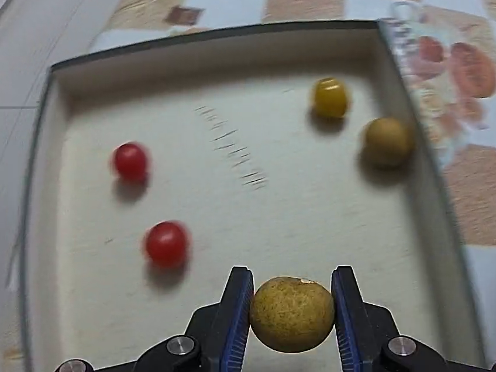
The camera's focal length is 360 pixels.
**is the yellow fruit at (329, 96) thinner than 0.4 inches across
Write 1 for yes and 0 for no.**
0

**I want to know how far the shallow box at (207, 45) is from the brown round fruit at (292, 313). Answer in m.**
roughly 0.162 metres

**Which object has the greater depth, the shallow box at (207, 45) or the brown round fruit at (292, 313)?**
My answer is the shallow box.

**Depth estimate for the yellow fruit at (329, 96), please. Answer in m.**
Its depth is about 0.195 metres.

